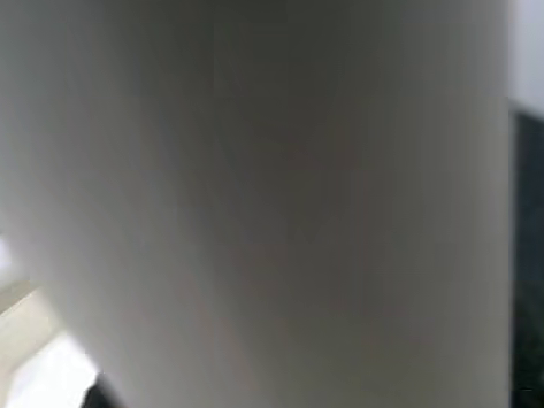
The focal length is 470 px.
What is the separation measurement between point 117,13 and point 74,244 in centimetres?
2.6

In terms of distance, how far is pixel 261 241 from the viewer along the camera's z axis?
0.048m

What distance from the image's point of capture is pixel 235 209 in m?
0.047

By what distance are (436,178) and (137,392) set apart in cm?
4.7

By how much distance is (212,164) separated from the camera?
45 millimetres

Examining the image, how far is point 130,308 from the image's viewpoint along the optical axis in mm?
55

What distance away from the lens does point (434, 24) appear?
1.67 inches

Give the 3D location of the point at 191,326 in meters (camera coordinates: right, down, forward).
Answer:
(-0.009, 0.014, 0.054)

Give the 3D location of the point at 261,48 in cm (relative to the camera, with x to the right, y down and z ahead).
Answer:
(-0.1, -1.3, 4.1)

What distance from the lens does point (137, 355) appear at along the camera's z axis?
0.059 m

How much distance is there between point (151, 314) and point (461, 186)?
3.8cm

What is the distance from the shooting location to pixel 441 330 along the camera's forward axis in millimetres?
55

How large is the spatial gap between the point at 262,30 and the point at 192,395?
4.5 centimetres

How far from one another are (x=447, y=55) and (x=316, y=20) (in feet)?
0.044

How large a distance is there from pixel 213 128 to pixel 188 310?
0.072 feet

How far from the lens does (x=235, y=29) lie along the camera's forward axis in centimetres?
4.1

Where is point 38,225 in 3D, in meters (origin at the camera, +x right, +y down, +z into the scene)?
(-0.026, 0.002, 0.053)

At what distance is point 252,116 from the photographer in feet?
0.141
